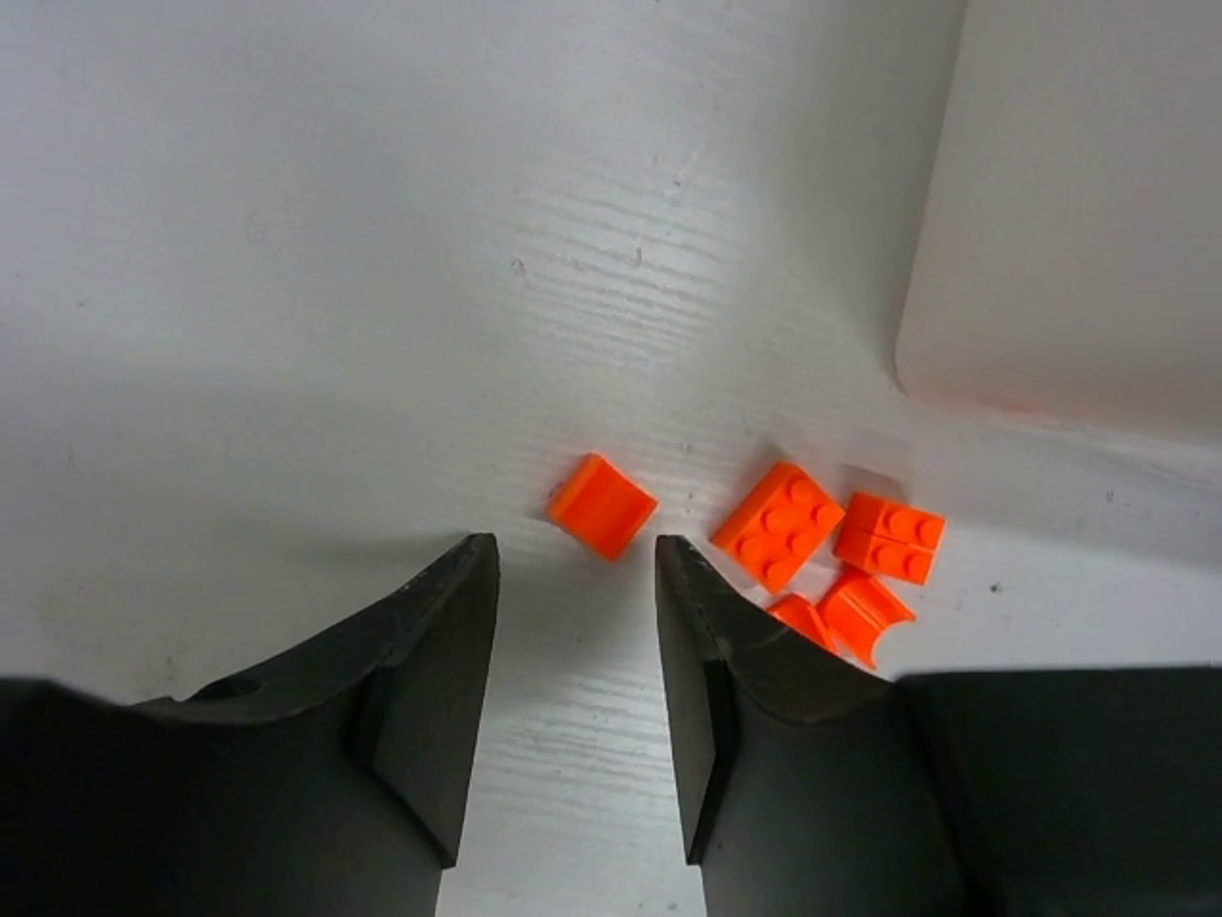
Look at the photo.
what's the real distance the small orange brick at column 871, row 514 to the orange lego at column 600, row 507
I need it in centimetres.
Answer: 5.8
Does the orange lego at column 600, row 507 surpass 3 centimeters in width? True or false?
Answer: false
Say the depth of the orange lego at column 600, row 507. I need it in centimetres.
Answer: 15.2
